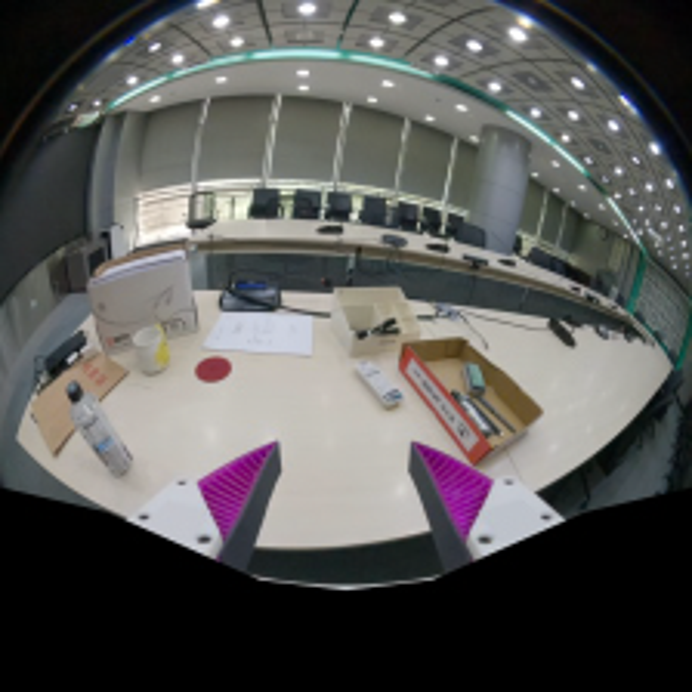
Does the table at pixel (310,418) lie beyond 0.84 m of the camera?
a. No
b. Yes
a.
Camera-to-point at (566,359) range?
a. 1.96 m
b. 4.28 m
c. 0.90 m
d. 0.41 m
c.
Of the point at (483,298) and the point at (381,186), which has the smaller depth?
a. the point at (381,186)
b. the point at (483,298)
b.
